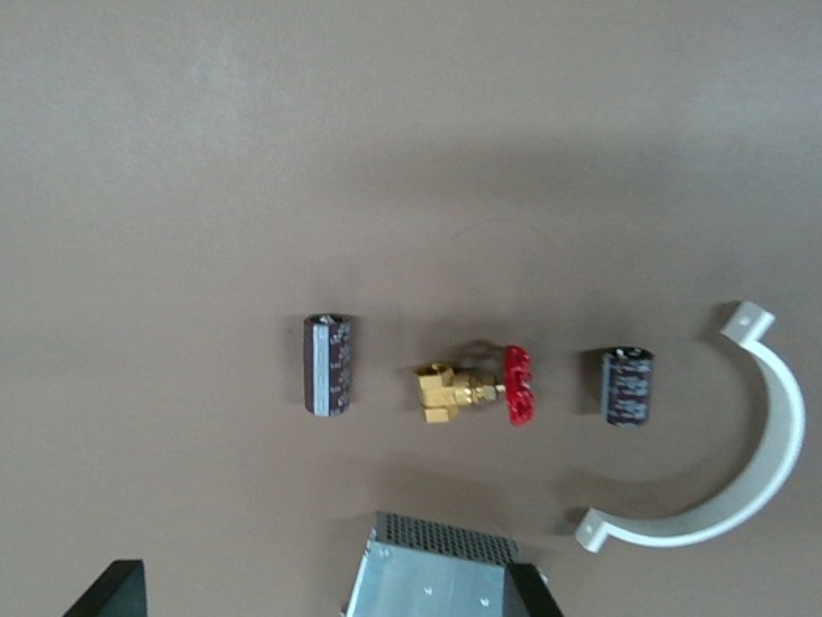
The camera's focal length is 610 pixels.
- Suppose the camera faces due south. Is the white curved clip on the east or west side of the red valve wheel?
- west
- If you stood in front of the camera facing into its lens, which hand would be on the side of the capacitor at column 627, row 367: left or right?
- left
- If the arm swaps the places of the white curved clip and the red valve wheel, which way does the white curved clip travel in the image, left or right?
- left
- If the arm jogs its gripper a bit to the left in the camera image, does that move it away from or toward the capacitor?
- away from
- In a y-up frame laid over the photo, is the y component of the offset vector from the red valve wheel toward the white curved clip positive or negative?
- negative
